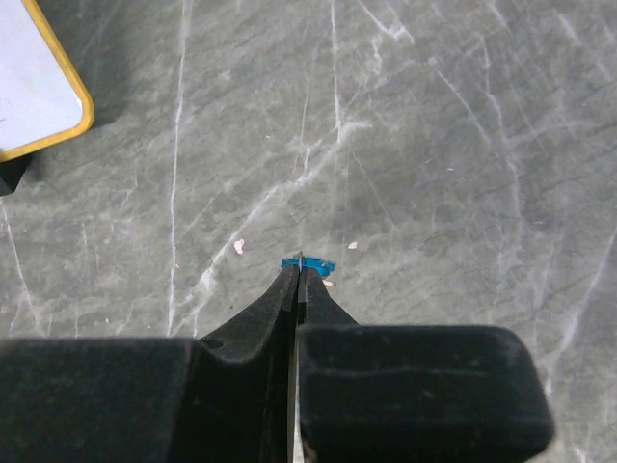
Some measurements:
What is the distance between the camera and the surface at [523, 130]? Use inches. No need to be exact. Its depth is about 9 inches.
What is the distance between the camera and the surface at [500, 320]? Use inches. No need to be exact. Its depth is about 9 inches.
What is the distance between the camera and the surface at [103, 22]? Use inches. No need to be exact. Its depth is about 12 inches.
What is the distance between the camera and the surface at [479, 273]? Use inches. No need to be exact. Its depth is about 9 inches.
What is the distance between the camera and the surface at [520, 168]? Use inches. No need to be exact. Its depth is about 9 inches.
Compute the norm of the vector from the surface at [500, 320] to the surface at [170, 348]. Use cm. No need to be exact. Roughly 22 centimetres.
